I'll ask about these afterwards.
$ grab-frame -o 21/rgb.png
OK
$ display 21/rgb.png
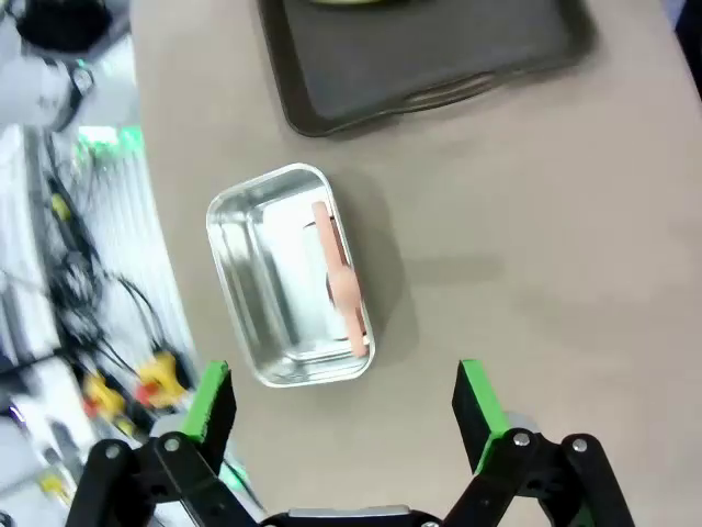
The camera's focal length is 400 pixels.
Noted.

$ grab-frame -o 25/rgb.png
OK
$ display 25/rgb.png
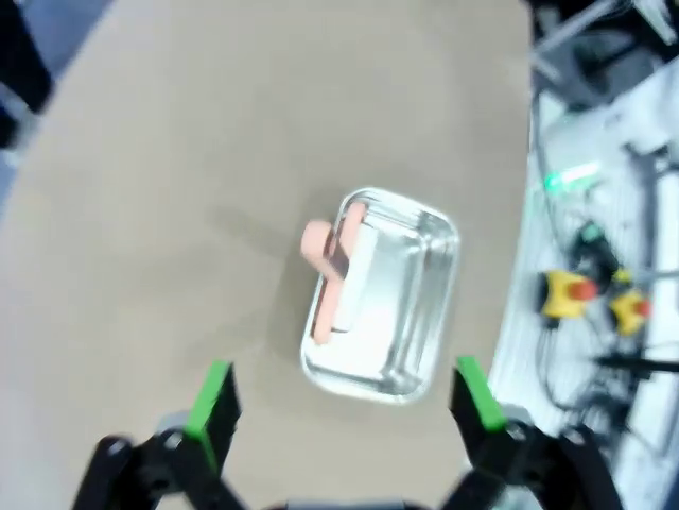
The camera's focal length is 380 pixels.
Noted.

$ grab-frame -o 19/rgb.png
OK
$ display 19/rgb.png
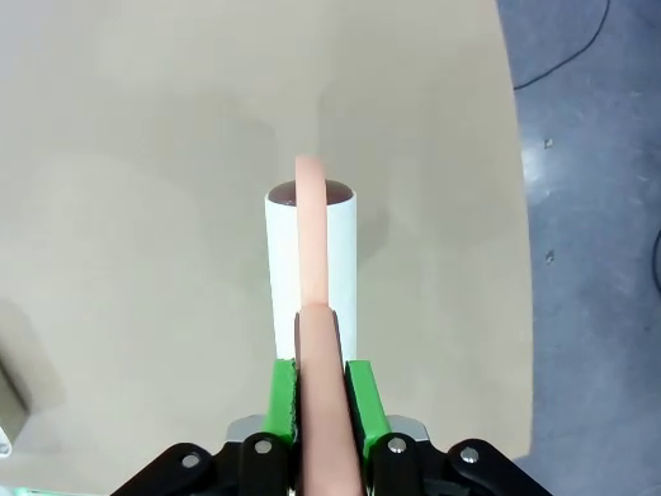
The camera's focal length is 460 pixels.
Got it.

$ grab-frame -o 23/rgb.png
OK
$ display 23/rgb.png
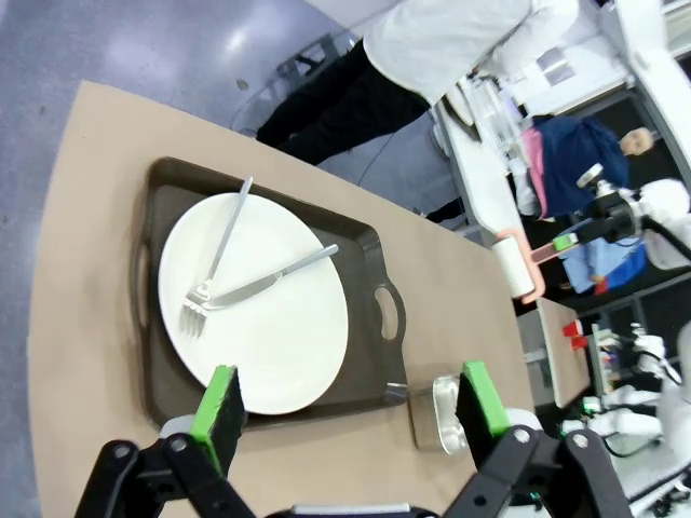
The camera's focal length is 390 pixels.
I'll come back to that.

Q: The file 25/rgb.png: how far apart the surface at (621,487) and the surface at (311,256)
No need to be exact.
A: 96 cm
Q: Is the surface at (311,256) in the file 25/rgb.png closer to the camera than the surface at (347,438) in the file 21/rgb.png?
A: yes
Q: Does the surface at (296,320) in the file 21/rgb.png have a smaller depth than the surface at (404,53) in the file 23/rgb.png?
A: yes
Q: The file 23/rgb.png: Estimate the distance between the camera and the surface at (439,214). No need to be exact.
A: 273 cm
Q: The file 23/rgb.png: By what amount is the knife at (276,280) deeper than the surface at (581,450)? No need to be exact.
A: 37 cm
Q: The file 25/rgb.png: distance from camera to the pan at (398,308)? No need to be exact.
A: 41 cm
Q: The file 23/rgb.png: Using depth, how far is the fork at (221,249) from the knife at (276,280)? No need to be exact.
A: 8 cm
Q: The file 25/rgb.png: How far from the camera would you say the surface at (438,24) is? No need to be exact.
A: 47 cm
